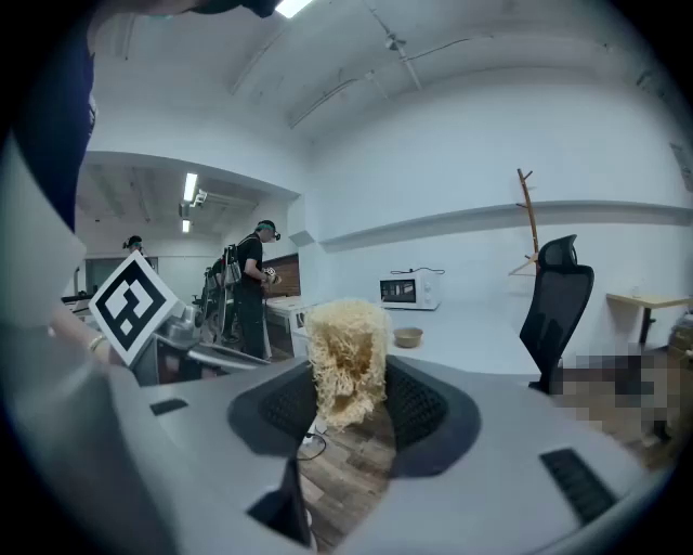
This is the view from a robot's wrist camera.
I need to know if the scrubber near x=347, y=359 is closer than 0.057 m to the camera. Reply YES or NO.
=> NO
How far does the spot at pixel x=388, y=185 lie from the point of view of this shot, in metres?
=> About 1.48 m
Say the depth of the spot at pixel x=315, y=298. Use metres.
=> About 2.03 m
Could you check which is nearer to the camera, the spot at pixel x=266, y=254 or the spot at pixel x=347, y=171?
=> The spot at pixel x=347, y=171
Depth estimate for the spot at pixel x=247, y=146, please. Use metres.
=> About 1.37 m
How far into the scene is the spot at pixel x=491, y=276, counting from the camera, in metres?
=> About 1.10 m
